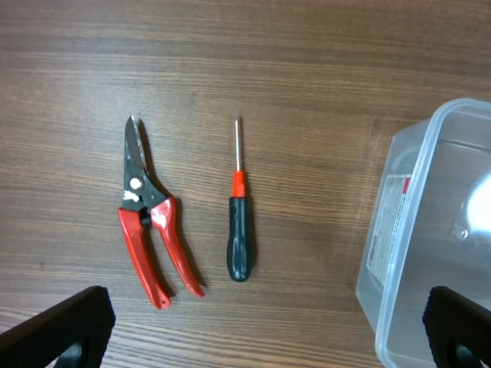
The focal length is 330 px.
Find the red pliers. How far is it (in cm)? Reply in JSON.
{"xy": [146, 209], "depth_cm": 29.8}
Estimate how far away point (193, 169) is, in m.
0.305
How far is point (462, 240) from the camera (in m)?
0.311
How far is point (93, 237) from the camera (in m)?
0.308
